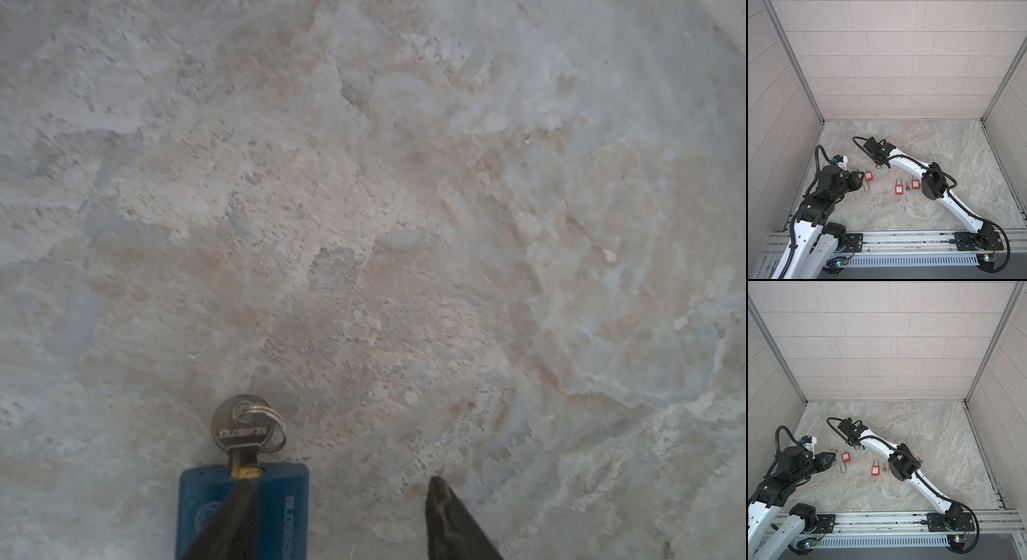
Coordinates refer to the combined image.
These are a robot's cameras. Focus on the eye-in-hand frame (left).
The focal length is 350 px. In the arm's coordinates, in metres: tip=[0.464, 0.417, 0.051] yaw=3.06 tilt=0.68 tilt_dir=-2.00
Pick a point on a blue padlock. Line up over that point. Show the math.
Blue padlock: pixel (283, 525)
Going straight down, the gripper lands at: (315, 482)
Offset right in the image ~ -0.010 m
Offset up in the image ~ -0.010 m
Image right, in the arm's axes = (cos(yaw), sin(yaw)) = (cos(3.06), sin(3.06)) = (-0.997, 0.082)
Image up, in the arm's axes = (-sin(yaw), cos(yaw)) = (-0.082, -0.997)
Move = offset right * image right + offset up * image up = -0.010 * (-0.997, 0.082) + (-0.010) * (-0.082, -0.997) = (0.011, 0.009) m
Goal = tip + move = (0.464, 0.417) + (0.011, 0.009) = (0.475, 0.426) m
Distance to move = sqrt(0.011**2 + 0.009**2) = 0.014 m
Lined up before moving (within 0.02 m)? 0.014 < 0.02, so yes
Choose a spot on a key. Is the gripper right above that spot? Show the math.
Key: pixel (240, 428)
Going straight down, the gripper lands at: (315, 482)
Offset right in the image ~ -0.023 m
Offset up in the image ~ 0.015 m
Image right, in the arm's axes = (cos(yaw), sin(yaw)) = (cos(3.06), sin(3.06)) = (-0.997, 0.082)
Image up, in the arm's axes = (-sin(yaw), cos(yaw)) = (-0.082, -0.997)
Move = offset right * image right + offset up * image up = -0.023 * (-0.997, 0.082) + 0.015 * (-0.082, -0.997) = (0.022, -0.017) m
Goal = tip + move = (0.464, 0.417) + (0.022, -0.017) = (0.486, 0.400) m
Distance to move = sqrt(0.022**2 + (-0.017)**2) = 0.028 m
Lined up (within 0.02 m)? 0.028 >= 0.02, so no
